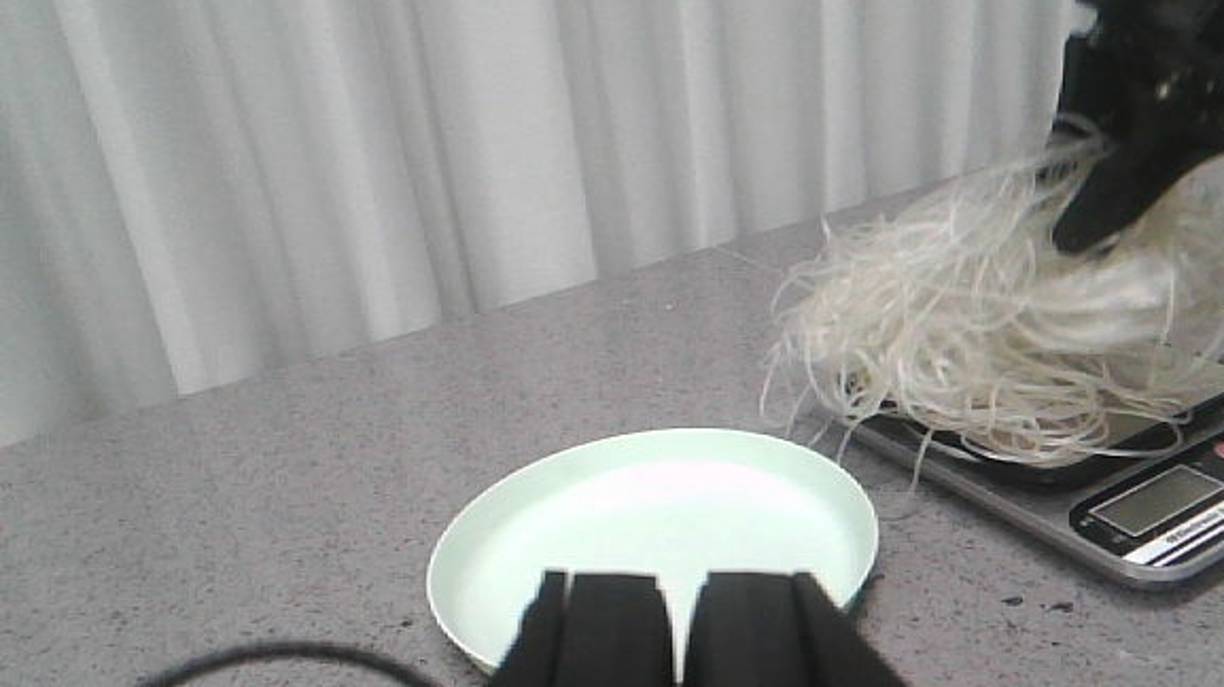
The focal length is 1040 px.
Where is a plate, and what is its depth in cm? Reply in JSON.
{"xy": [675, 503], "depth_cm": 48.6}
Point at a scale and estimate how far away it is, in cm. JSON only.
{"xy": [1157, 518], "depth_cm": 39.9}
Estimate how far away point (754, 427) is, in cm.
55.4
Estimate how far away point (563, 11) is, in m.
0.751
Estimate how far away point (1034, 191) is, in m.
0.427
